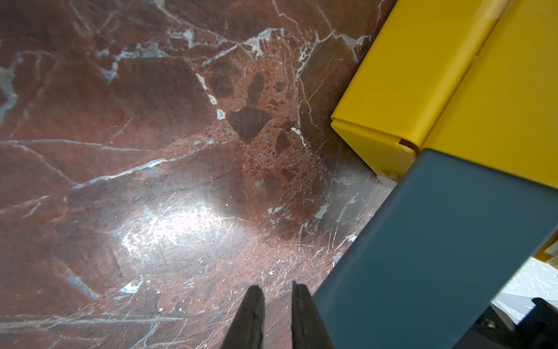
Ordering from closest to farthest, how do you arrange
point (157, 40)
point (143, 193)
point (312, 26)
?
point (157, 40) → point (143, 193) → point (312, 26)

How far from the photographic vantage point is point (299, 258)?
243 millimetres

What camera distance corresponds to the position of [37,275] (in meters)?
0.111

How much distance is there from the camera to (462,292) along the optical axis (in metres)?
0.099

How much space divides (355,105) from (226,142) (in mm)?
100

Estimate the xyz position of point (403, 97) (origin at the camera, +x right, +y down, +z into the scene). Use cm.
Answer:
(8.0, -4.7, 14.1)

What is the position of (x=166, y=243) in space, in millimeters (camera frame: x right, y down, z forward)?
(-75, 43, 145)

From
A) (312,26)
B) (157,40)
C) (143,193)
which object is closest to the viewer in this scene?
(157,40)

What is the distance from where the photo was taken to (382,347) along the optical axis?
0.111 m

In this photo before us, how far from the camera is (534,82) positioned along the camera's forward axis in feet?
0.339

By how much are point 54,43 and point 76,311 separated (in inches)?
5.29

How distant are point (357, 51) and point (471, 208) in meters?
0.135

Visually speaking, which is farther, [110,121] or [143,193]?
[143,193]

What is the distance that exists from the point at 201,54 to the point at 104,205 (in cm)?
9.2

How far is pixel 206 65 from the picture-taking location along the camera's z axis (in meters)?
0.120

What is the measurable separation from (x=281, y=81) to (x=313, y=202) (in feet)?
0.382

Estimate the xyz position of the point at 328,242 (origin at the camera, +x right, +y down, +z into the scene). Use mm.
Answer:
(60, 77, 266)

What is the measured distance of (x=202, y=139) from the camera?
0.438 feet

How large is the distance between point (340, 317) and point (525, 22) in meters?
0.176

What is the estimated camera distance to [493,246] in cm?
9.7

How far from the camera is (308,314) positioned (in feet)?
0.244

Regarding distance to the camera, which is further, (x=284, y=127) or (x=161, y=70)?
(x=284, y=127)

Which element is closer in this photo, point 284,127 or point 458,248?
point 458,248
